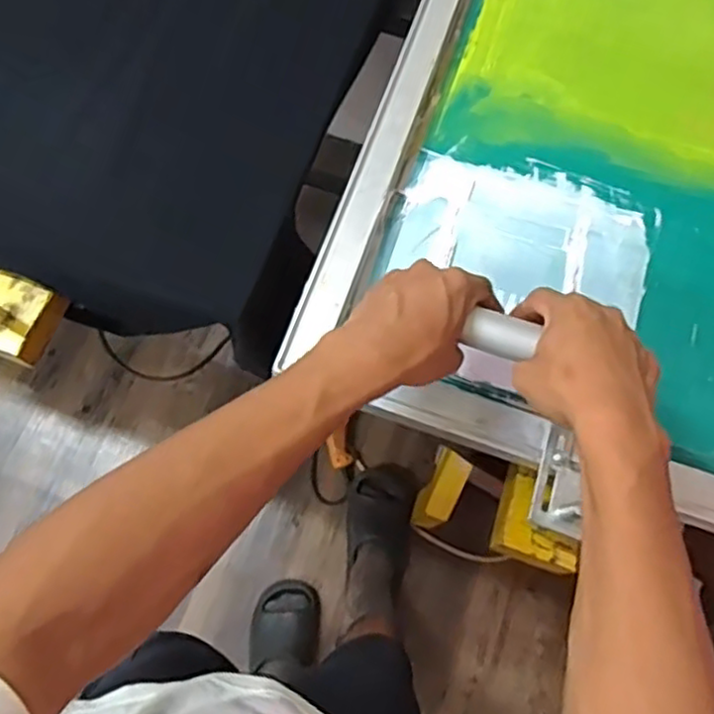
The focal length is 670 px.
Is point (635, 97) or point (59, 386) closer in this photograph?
point (635, 97)

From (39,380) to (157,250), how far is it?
0.94 metres

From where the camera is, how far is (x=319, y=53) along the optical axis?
2.254 feet

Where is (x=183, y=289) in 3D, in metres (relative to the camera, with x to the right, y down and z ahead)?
(-0.168, -0.066, 0.638)

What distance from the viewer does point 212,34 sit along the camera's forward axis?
0.68m

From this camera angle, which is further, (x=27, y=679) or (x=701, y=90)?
(x=701, y=90)

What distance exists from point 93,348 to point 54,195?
879 mm

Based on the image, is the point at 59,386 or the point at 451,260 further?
the point at 59,386

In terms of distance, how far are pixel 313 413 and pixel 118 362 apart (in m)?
1.17

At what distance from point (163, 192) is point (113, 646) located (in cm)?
42.9

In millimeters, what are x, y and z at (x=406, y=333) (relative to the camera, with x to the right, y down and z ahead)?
(29, -15, 405)

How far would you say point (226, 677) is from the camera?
0.61 meters

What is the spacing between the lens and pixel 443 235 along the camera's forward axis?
601 millimetres

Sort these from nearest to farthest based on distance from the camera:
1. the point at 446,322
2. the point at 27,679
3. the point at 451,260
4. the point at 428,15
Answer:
the point at 27,679, the point at 446,322, the point at 451,260, the point at 428,15

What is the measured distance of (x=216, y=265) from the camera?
63.9 cm

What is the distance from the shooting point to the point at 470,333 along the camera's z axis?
0.45 m

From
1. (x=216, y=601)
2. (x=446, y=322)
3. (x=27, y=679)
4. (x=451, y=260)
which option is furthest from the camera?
(x=216, y=601)

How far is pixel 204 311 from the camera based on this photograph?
2.110 ft

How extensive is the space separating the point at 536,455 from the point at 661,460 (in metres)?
0.15

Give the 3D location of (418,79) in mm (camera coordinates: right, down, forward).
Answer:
(58, -267, 628)

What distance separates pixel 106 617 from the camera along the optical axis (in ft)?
0.98

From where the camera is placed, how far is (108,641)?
0.995 ft

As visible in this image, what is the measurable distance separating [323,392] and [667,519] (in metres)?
0.19
